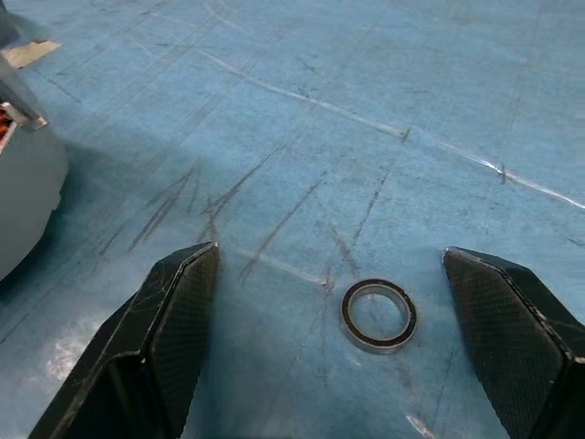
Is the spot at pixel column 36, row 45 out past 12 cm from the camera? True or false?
true
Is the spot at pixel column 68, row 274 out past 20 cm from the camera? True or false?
false
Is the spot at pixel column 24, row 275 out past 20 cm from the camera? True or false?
false
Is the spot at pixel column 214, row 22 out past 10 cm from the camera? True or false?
true
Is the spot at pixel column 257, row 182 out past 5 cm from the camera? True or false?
true
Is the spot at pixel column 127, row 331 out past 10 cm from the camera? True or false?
false
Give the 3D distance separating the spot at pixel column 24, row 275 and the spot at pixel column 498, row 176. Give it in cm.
Just about 15.8 cm.
